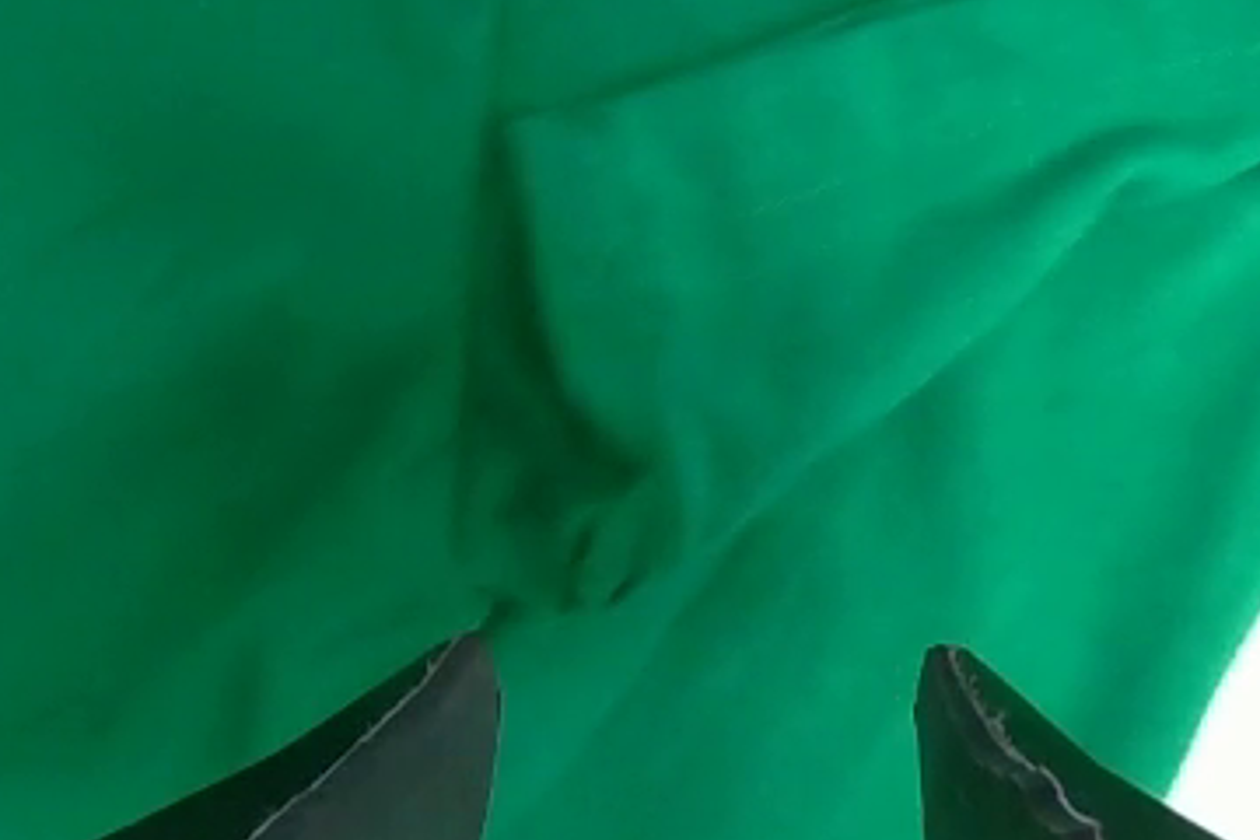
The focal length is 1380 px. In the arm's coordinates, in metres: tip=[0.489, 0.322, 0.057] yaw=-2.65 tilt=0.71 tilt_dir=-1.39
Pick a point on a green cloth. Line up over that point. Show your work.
Green cloth: pixel (166, 190)
Spot straight below the gripper: (658, 612)
Offset right in the image: about -0.054 m
Offset up in the image: about 0.052 m
Image right, in the arm's axes = (cos(yaw), sin(yaw)) = (cos(-2.65), sin(-2.65)) = (-0.882, -0.472)
Image up, in the arm's axes = (-sin(yaw), cos(yaw)) = (0.472, -0.882)
Move = offset right * image right + offset up * image up = -0.054 * (-0.882, -0.472) + 0.052 * (0.472, -0.882) = (0.072, -0.020) m
Target = tip + move = (0.489, 0.322) + (0.072, -0.020) = (0.561, 0.302) m
Length of the move = sqrt(0.072^2 + (-0.020)^2) = 0.075 m
Lined up already (within 0.02 m)? 0.075 >= 0.02, so no
